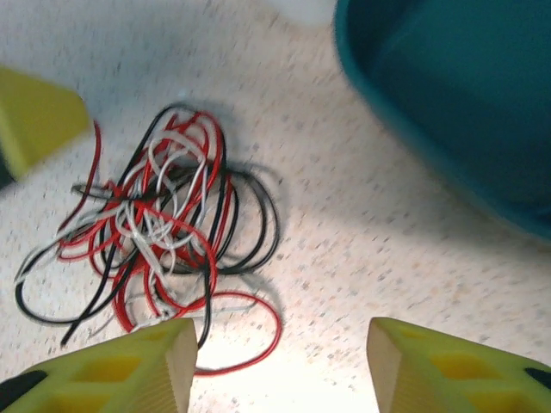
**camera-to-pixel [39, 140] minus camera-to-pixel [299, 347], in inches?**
-4.1 inches

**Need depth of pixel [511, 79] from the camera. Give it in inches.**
7.3 inches

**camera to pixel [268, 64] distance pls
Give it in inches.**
9.0 inches

